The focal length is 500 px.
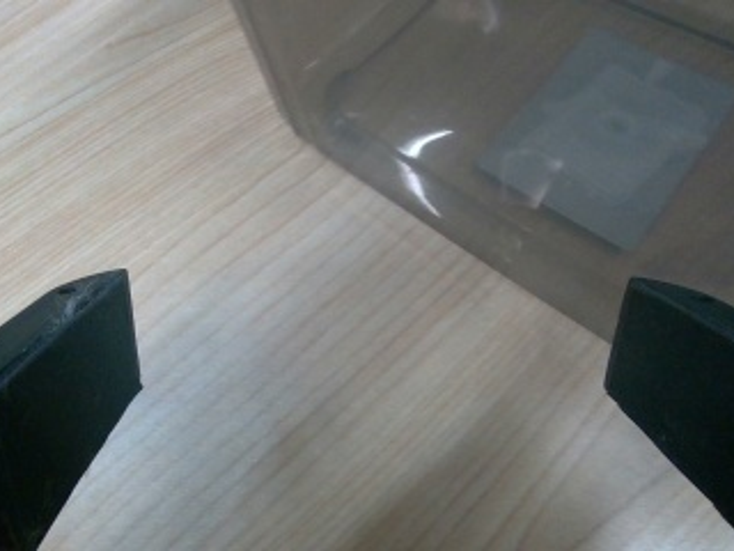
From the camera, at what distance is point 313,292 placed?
146 mm

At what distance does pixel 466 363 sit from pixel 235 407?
64mm

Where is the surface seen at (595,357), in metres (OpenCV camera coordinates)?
(0.059, 0.021, 0.135)

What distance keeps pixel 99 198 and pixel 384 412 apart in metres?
0.119

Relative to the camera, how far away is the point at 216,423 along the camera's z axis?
131mm

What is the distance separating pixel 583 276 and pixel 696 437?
0.242 ft

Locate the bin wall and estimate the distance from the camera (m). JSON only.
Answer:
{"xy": [531, 150], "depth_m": 0.164}

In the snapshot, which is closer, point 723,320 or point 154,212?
point 723,320

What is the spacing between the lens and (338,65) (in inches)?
7.18

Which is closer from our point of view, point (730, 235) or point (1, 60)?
point (730, 235)

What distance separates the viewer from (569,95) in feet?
0.565

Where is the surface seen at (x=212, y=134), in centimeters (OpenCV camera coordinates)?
(-5.5, -5.0, 17.2)

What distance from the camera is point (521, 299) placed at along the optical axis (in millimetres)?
142

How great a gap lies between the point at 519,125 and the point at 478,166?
0.071 feet

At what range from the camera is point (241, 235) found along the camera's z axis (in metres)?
0.155

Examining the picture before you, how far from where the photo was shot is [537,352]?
0.447ft

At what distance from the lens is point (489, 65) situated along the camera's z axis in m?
0.179

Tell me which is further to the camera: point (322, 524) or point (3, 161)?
point (3, 161)
